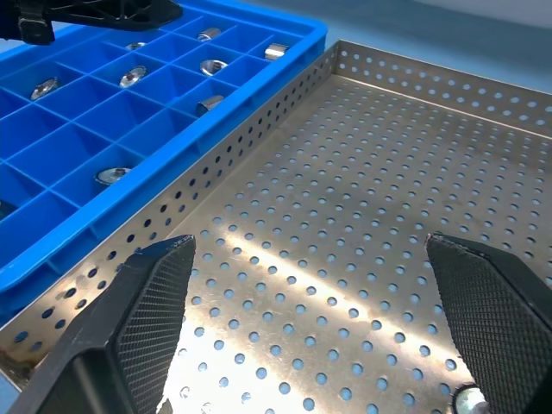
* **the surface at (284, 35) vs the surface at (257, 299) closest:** The surface at (257, 299).
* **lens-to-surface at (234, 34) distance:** 411 millimeters.
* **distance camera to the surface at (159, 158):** 233 millimeters.
